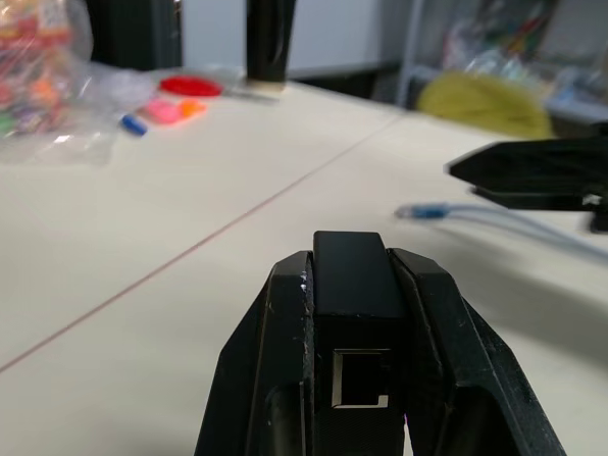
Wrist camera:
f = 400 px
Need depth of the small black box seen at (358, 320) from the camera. Approximately 7.1 cm.
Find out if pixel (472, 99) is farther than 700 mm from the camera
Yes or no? Yes.
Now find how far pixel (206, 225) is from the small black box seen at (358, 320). Approximately 21.3 cm.
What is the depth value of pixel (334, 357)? Approximately 7.3 cm.
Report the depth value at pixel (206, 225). Approximately 27.0 cm.
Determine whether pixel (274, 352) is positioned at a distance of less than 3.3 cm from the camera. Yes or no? No.
